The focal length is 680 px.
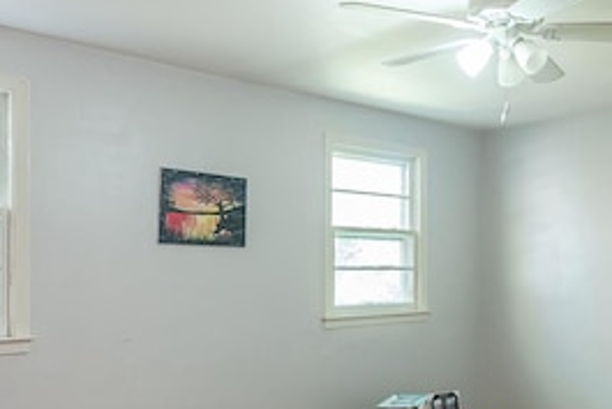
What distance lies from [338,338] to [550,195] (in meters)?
1.84

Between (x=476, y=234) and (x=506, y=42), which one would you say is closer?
(x=506, y=42)

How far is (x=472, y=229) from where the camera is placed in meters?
5.15

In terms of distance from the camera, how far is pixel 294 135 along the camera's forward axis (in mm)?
4297

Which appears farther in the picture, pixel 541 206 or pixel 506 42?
pixel 541 206

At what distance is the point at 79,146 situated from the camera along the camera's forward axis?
11.8 ft

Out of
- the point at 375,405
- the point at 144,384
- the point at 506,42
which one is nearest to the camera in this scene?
the point at 506,42

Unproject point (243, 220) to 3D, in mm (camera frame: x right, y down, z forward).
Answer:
(-328, 104, 4070)

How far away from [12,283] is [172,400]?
3.23 ft

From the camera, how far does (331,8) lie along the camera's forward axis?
2874mm

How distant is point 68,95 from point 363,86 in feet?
5.08

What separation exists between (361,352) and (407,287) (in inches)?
25.2

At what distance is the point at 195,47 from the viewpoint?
3528mm

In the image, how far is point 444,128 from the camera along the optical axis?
16.4 ft

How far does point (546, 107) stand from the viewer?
14.4 ft

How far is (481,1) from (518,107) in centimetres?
211

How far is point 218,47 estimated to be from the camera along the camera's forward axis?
3500mm

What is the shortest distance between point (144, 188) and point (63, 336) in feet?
2.72

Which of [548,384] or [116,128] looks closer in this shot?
[116,128]

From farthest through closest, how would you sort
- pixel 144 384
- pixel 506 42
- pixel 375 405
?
1. pixel 375 405
2. pixel 144 384
3. pixel 506 42

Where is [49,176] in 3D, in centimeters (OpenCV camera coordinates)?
(-116, -11, 351)

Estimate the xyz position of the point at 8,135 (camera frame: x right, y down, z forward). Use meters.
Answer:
(-1.30, -0.30, 3.43)

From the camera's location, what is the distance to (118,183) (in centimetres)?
369
